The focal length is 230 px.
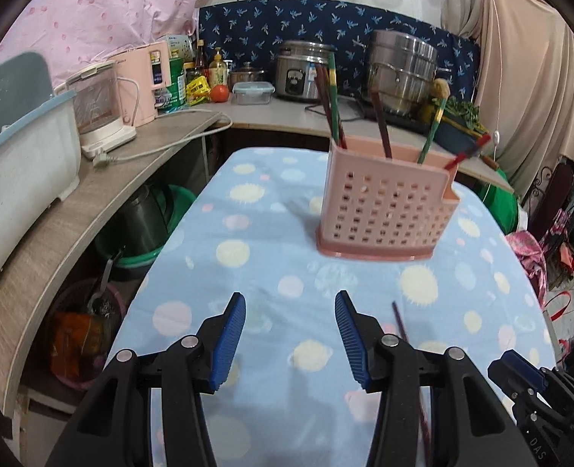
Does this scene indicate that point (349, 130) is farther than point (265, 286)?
Yes

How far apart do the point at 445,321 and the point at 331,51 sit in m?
0.93

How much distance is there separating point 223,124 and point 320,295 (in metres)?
0.55

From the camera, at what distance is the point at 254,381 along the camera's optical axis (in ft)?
0.61

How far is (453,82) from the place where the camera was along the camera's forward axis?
72.6cm

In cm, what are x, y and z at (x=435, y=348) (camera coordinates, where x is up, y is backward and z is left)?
(-13.5, -20.8, -17.5)

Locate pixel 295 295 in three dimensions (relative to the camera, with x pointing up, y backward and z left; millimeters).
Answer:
(-71, -263, -10)

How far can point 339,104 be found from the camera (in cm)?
87.4

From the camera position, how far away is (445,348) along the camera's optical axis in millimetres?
206

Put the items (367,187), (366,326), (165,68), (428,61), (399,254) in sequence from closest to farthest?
(366,326), (367,187), (399,254), (165,68), (428,61)

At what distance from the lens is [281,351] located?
21.3 cm

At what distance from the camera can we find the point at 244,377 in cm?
19.0

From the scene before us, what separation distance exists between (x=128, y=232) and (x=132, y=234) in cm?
1.2

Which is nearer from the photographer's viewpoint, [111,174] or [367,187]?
[367,187]

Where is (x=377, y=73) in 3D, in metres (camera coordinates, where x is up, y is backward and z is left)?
(0.561, -0.629, -0.315)

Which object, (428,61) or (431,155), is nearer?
(431,155)

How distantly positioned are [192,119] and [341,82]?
0.83 m

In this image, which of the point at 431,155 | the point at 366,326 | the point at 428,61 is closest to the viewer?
the point at 366,326

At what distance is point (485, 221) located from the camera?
40.2 centimetres

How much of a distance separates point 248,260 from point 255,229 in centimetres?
6.0

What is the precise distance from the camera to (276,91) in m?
0.81

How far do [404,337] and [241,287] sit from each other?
201 millimetres

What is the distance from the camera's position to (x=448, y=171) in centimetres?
21.2
